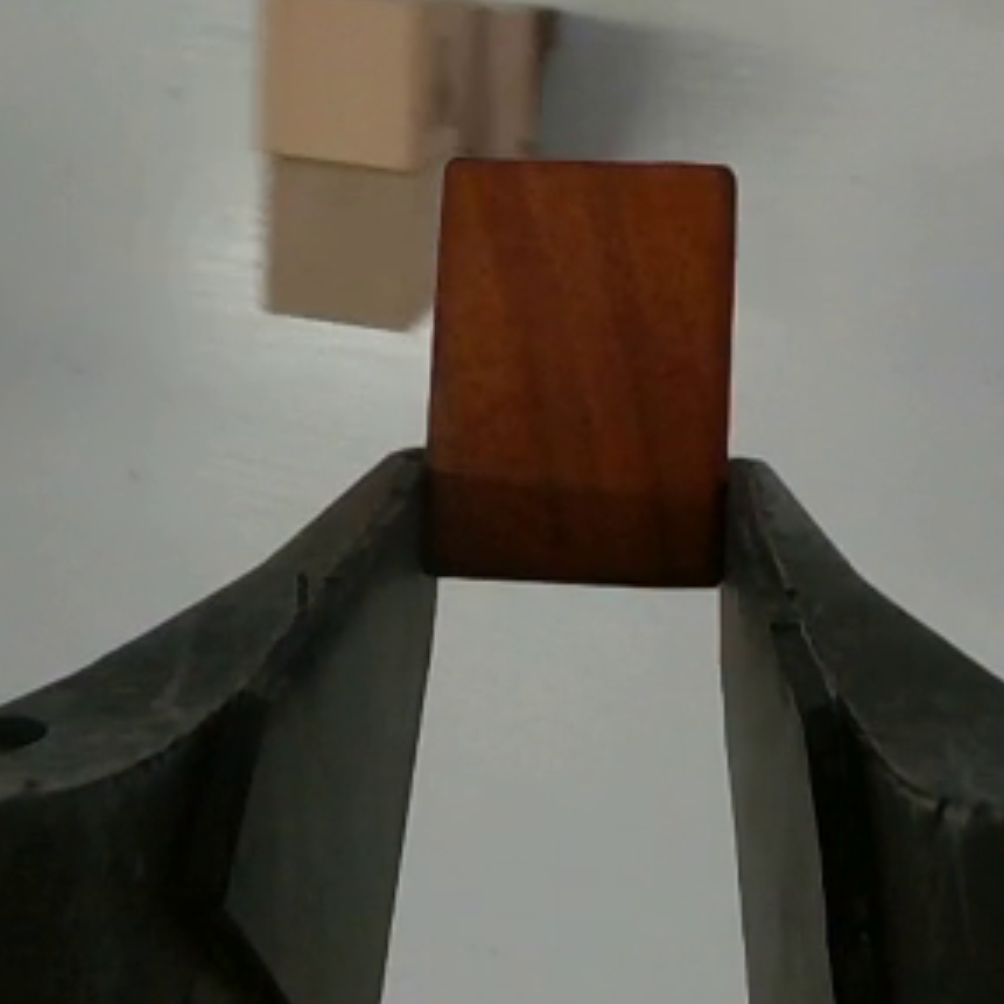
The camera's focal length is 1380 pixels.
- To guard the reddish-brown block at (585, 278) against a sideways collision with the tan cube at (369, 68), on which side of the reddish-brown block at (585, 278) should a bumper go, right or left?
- left
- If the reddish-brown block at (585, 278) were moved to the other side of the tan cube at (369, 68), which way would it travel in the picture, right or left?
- left
